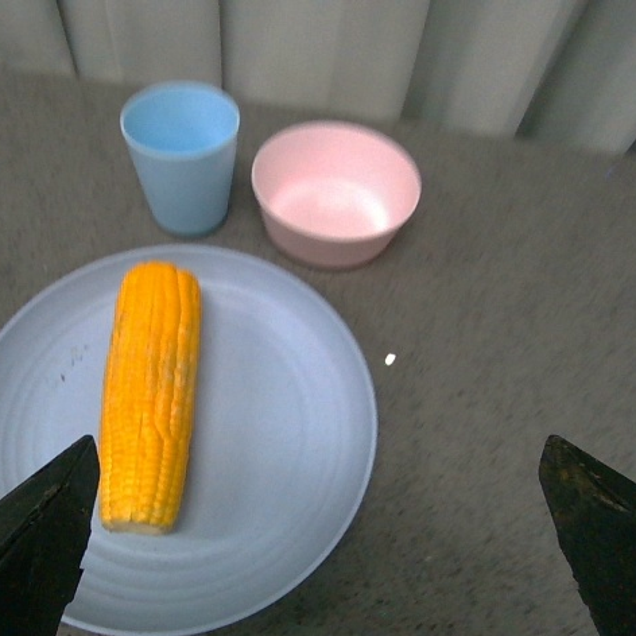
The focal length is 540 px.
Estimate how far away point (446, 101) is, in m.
0.494
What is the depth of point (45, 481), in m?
0.085
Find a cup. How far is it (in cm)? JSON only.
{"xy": [179, 124], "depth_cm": 38.5}
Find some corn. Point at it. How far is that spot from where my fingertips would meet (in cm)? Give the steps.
Where the fingertips would meet: at (308, 450), depth ≈ 10.0 cm
Corn: at (150, 377), depth ≈ 27.7 cm
Forward = object depth - fingertip depth = 27.7 - 10.0 = 17.7 cm
Right of the fingertips ≈ -6.8 cm
Down from the fingertips ≈ 0.2 cm
Straight-line distance = √(forward² + right² + down²) = √(17.7² + (-6.8)² + 0.2²) = 19.0 cm
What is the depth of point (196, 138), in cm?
39.3
